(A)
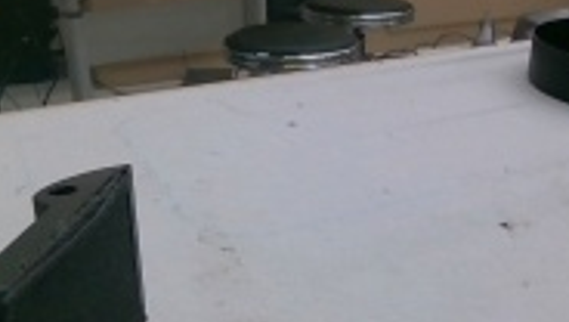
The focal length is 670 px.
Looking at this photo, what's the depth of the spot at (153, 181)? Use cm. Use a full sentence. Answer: From the viewpoint of this photo, the spot at (153, 181) is 32.7 cm away.
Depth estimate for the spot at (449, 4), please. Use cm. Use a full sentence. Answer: In this image, the depth of the spot at (449, 4) is roughly 298.8 cm.
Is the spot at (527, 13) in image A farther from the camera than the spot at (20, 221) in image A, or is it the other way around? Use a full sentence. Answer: Between the spot at (527, 13) in image A and the spot at (20, 221) in image A, the more distant from the lens is the spot at (527, 13) in image A.
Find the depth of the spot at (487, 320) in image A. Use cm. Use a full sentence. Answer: The spot at (487, 320) in image A lies at roughly 21.7 cm from the camera.
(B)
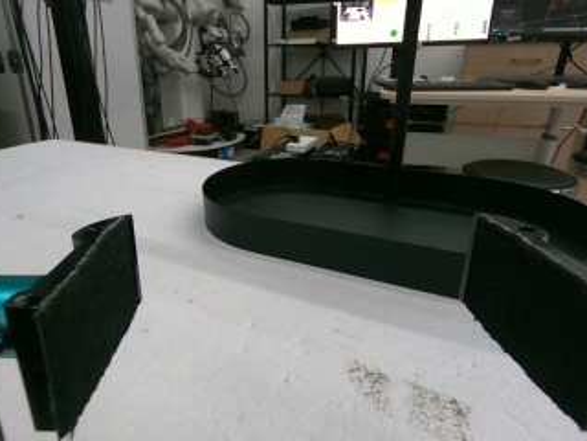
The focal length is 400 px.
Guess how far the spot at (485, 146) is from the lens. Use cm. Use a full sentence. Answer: The spot at (485, 146) is at a depth of 180.5 cm.
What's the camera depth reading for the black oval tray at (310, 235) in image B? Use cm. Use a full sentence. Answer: From where the picture was taken, the black oval tray at (310, 235) in image B is about 26.1 cm away.
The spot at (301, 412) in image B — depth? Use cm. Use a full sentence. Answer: Seen from the camera, the spot at (301, 412) in image B lies at a depth of 16.1 cm.
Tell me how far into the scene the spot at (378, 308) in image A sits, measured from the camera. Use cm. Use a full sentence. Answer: The estimated depth of the spot at (378, 308) in image A from the camera is 22.7 cm.
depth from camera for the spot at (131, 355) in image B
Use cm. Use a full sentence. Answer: The photo places the spot at (131, 355) in image B at a depth of 18.5 cm.
